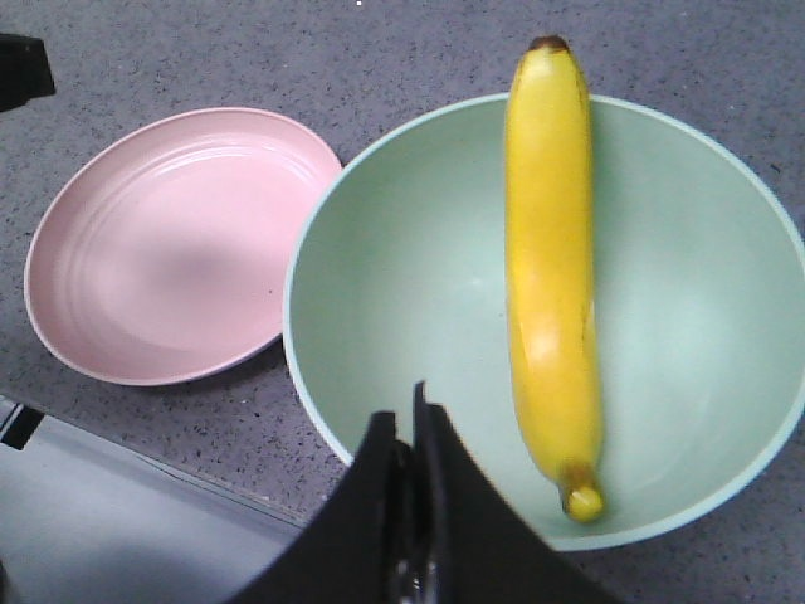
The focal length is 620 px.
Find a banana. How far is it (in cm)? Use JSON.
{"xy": [549, 139], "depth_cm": 25.9}
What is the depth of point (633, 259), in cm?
30.8
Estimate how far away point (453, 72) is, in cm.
44.2
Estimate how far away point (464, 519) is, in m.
0.08
